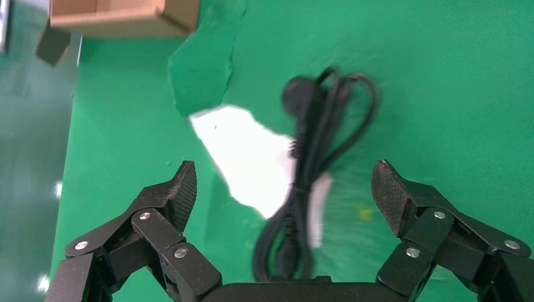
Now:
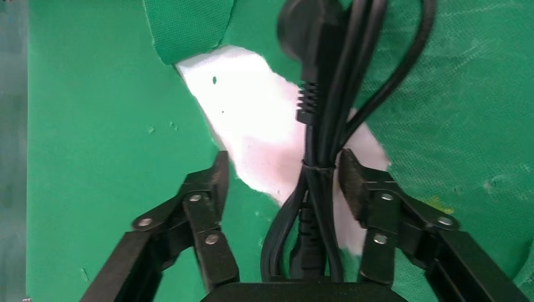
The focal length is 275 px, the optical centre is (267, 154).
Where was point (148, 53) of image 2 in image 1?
[168, 109]
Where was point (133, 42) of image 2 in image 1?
[157, 101]
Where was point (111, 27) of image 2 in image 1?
[141, 90]
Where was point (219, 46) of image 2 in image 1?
[219, 104]
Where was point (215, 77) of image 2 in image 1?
[216, 125]
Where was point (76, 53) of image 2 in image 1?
[112, 108]
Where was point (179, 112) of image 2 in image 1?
[188, 150]
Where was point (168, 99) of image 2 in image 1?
[181, 140]
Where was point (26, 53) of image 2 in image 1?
[72, 107]
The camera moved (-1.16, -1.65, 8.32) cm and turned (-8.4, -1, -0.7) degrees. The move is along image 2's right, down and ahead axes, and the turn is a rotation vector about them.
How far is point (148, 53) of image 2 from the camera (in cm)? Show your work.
In image 1: (168, 109)
Lens distortion: small
With the camera's turn undone = (168, 109) rotated by (8.4, 1, 0.7) degrees = (171, 65)
Shift in x = 171 - 148 = 23 px
Pixels from centre = 171 - 267 = -96 px
Depth = (focal length * move right - pixels from centre * move ahead) / shift = (275 * (-1.16) - (-96) * 8.32) / 23 = (-319 - (-798.72)) / 23 = 479.72 / 23 = 20.9 cm
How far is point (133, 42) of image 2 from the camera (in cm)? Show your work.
In image 1: (157, 101)
Lens distortion: small
With the camera's turn undone = (157, 101) rotated by (8.4, 1, 0.7) degrees = (159, 57)
Shift in x = 159 - 133 = 26 px
Pixels from centre = 159 - 267 = -108 px
Depth = (focal length * move right - pixels from centre * move ahead) / shift = (275 * (-1.16) - (-108) * 8.32) / 26 = (-319 - (-898.56)) / 26 = 579.56 / 26 = 22.3 cm
